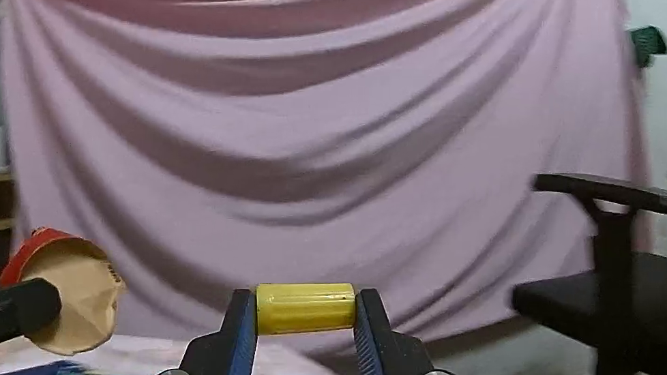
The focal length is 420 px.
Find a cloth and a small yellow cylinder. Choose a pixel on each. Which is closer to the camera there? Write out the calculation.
Cloth: at (362, 133), depth ≈ 99.2 cm
Small yellow cylinder: at (290, 308), depth ≈ 11.5 cm
Compare the depths: 11.5 < 99.2
Closer: small yellow cylinder
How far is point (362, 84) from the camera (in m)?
1.02
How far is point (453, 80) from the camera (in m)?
0.98
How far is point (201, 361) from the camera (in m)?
0.09
